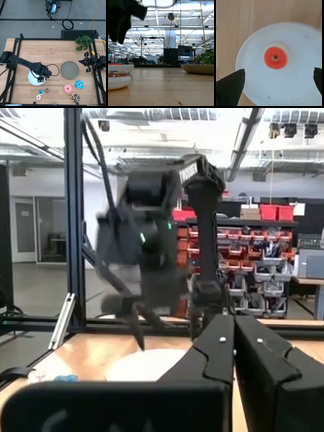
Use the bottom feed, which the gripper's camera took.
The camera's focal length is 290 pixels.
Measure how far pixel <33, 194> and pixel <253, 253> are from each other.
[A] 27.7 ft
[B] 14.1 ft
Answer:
B
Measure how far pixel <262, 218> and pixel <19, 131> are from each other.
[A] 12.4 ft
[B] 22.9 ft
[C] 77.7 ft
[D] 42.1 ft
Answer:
A
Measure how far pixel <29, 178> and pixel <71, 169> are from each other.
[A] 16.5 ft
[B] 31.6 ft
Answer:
A
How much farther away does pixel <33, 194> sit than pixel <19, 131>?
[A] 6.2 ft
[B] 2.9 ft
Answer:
B
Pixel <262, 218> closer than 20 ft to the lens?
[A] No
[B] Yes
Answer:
B
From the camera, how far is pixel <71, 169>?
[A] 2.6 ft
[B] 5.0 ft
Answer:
A
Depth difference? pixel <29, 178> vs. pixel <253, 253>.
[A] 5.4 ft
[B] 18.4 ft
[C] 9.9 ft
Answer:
C
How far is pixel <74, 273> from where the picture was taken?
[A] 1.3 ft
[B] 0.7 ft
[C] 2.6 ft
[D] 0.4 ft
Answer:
C
